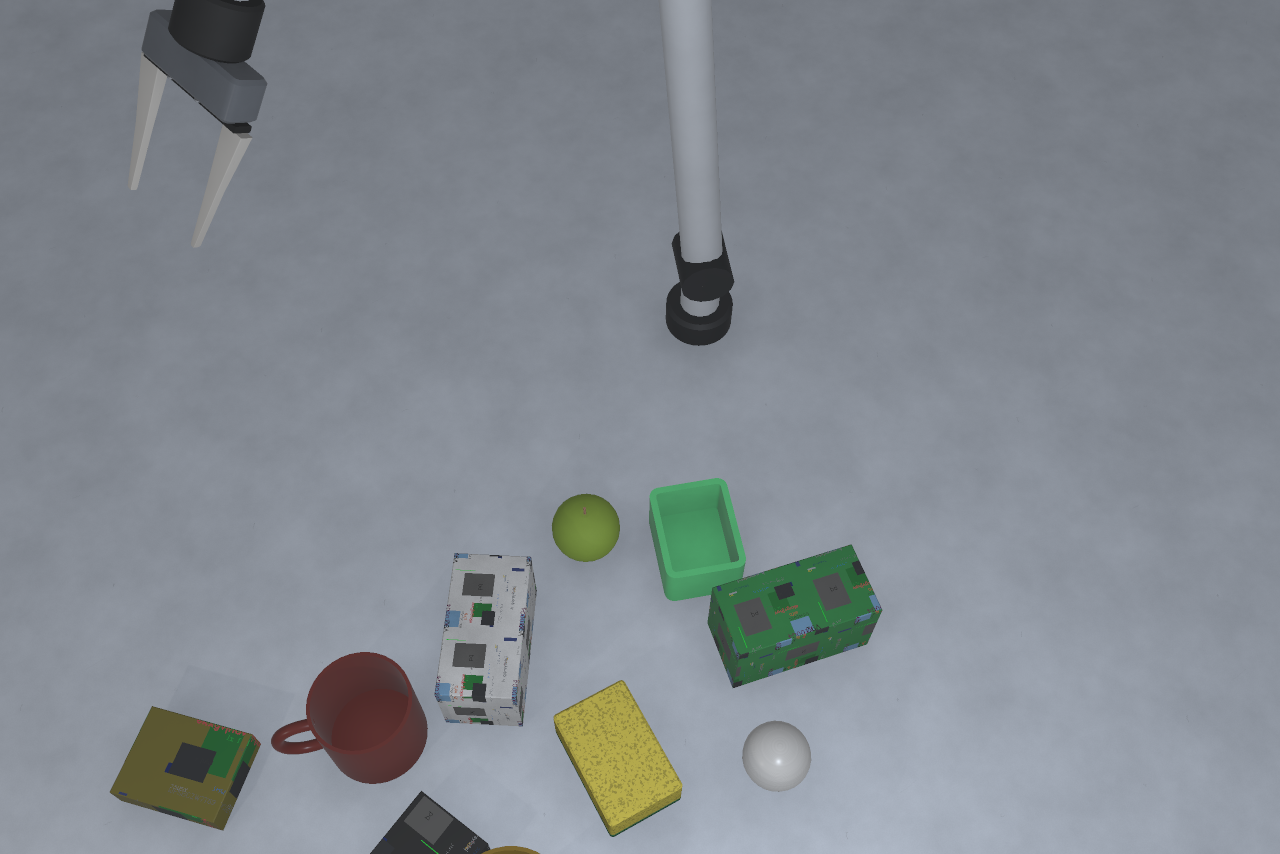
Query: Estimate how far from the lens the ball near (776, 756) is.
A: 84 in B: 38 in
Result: B
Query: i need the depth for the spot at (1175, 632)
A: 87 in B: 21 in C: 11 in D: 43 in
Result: D
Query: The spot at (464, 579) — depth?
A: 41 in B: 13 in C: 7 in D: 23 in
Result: A
